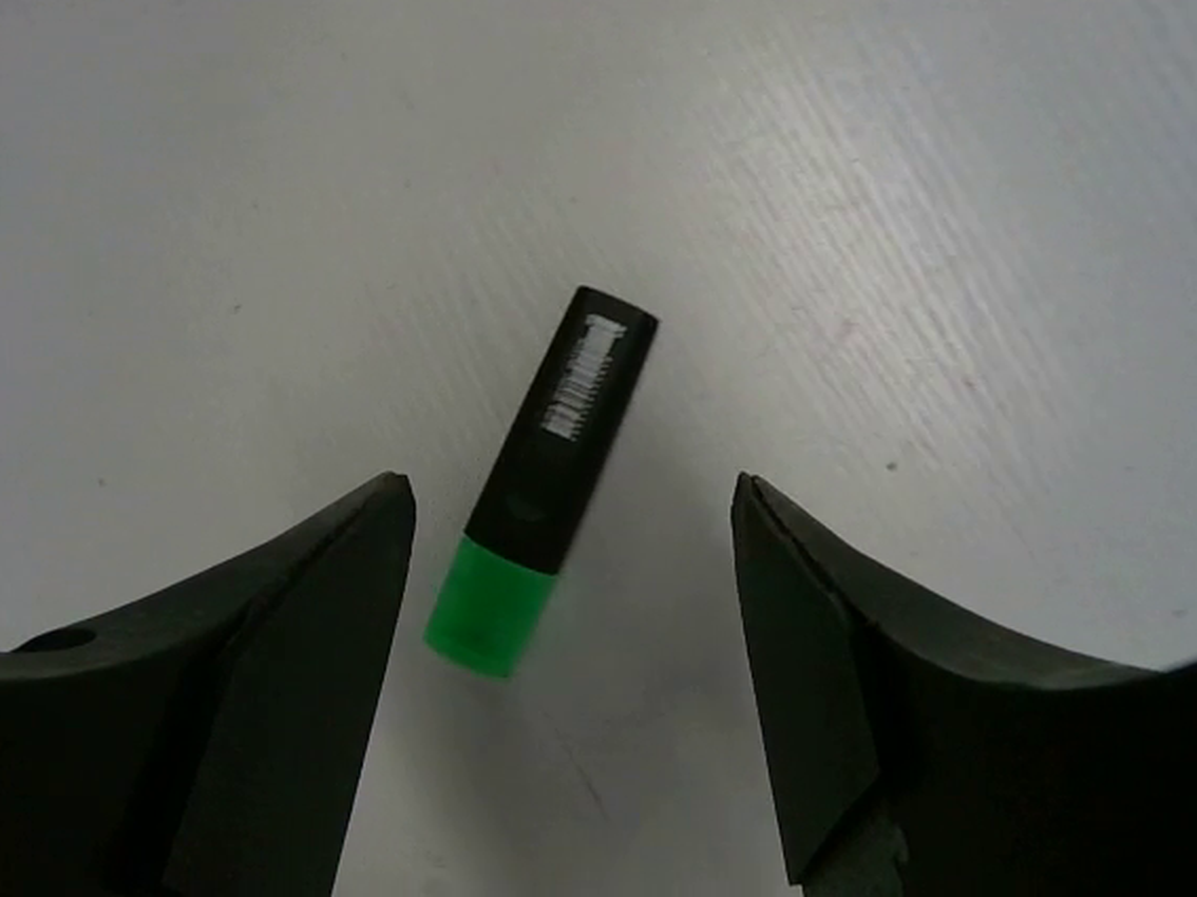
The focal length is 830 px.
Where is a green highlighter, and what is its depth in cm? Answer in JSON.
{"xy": [552, 459], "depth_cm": 21.4}
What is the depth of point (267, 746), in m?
0.09
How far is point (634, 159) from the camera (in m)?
0.22
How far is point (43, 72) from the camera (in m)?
0.25
